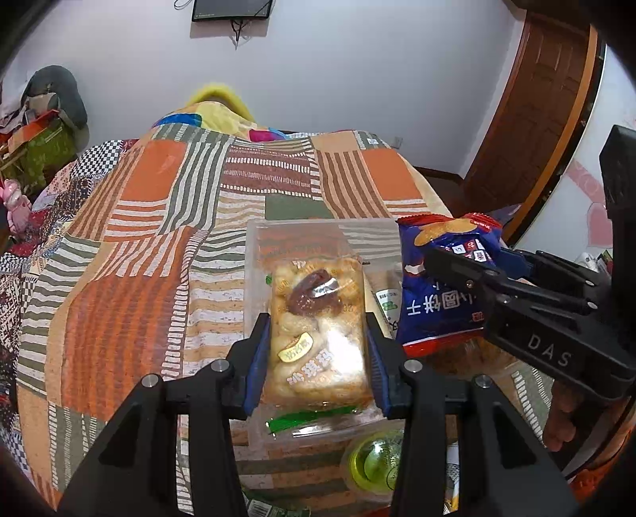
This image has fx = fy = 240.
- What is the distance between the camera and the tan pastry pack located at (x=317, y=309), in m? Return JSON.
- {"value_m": 0.108}
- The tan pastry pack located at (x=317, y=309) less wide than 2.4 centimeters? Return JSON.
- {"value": false}
